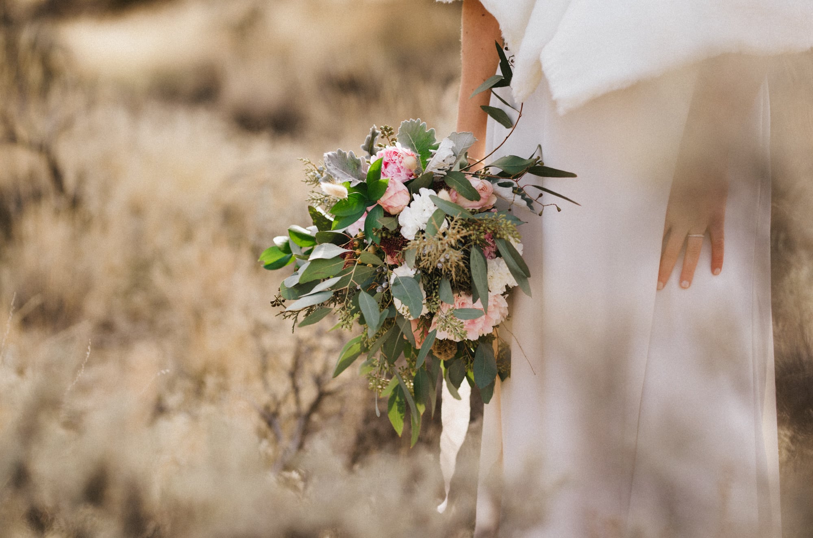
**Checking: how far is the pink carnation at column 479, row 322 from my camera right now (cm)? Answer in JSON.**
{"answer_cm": 67.2}

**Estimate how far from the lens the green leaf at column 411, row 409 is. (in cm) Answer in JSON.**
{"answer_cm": 73.5}

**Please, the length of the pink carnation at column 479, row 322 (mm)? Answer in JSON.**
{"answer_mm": 103}

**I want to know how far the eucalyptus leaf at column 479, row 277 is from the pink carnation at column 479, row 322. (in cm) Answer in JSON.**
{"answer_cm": 8.4}

